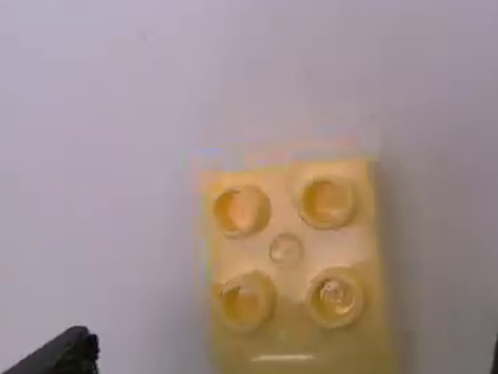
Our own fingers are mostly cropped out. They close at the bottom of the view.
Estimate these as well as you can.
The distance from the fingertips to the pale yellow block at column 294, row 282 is 1.3 cm.
